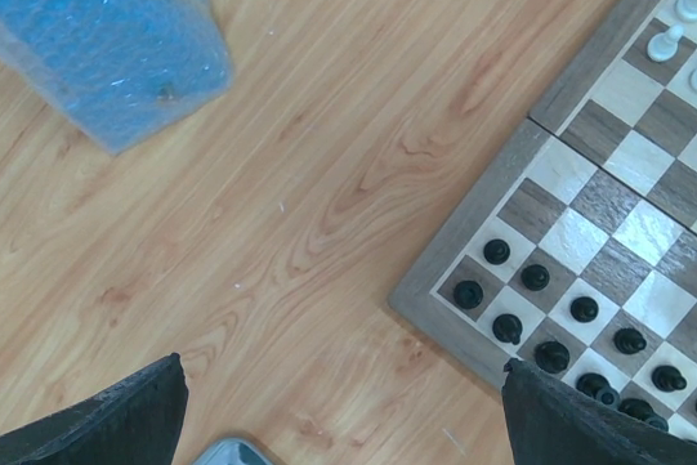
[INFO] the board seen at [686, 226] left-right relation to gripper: right
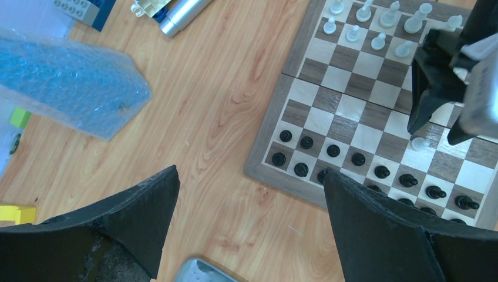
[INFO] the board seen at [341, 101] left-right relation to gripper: right
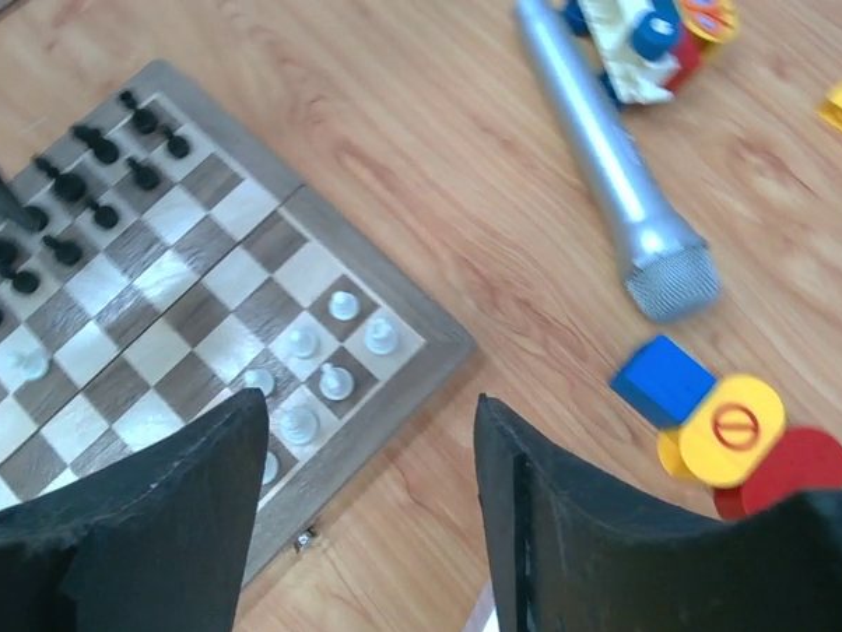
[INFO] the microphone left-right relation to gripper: right
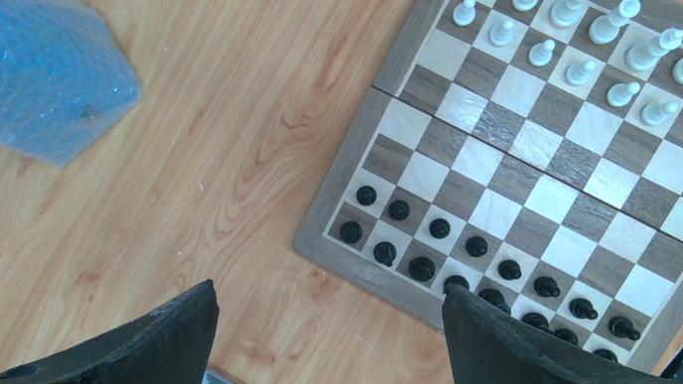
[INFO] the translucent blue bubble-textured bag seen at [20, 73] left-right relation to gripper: left
